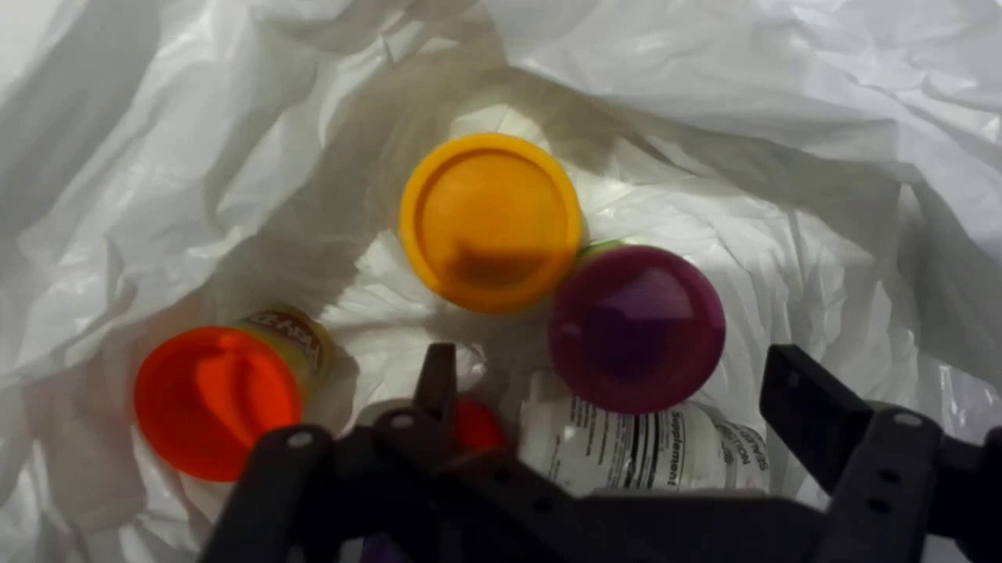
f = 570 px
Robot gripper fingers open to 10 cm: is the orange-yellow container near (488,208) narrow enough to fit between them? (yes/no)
Yes.

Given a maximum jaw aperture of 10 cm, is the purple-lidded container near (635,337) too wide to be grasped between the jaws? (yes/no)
No.

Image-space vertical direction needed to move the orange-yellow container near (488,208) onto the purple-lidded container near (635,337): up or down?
Down.

